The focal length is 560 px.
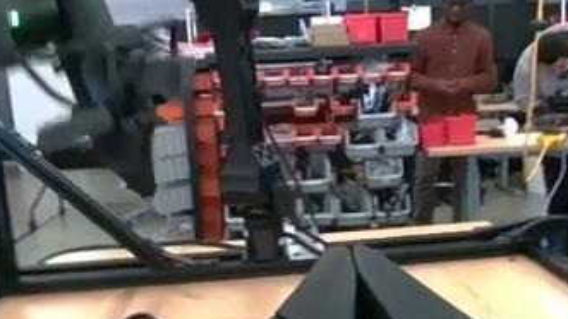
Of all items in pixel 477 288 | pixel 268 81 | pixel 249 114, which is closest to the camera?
pixel 477 288

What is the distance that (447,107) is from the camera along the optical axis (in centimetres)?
240.0

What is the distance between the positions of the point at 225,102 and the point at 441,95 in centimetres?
182.0

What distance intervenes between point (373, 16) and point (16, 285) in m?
1.859

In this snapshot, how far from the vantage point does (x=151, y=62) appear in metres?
0.502

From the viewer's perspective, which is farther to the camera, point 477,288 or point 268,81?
point 268,81

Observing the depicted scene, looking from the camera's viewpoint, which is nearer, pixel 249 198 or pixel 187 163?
pixel 249 198

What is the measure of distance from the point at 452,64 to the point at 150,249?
192.4 cm

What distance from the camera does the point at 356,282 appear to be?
87 mm

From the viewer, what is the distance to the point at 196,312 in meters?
0.649

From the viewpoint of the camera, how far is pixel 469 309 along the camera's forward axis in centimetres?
60.3

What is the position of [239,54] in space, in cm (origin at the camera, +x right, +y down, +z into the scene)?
(-5.5, -13.1, 69.7)

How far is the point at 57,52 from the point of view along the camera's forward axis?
0.481m

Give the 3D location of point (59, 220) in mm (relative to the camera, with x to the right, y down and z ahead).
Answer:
(-1437, 391, 3575)

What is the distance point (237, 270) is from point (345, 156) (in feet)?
5.321

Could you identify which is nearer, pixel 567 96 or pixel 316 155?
pixel 316 155

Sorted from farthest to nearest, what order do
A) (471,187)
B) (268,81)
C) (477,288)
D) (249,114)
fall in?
1. (471,187)
2. (268,81)
3. (249,114)
4. (477,288)

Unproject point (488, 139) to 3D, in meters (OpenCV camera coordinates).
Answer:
(0.889, -0.085, 2.400)

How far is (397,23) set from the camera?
7.485ft

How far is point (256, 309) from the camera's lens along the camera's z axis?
25.48 inches

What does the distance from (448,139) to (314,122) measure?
57.0cm

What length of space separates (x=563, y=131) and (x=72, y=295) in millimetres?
2379

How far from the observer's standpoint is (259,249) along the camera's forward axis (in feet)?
2.525
